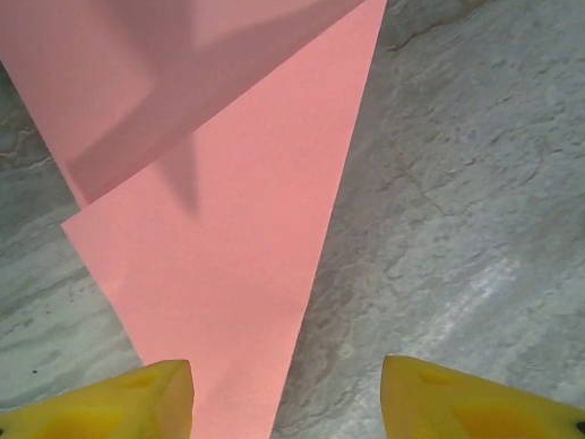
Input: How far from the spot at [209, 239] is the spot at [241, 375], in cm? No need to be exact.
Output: ~4 centimetres
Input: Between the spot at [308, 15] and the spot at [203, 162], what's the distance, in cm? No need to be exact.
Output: ~6 centimetres
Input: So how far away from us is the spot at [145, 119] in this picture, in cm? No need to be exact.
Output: ~14 centimetres
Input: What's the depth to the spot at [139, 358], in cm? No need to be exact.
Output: ~13 centimetres
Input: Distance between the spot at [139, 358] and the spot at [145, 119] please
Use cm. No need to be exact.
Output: ~7 centimetres
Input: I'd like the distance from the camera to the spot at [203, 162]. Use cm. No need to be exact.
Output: ~14 centimetres
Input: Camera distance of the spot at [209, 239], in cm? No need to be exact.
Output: ~14 centimetres
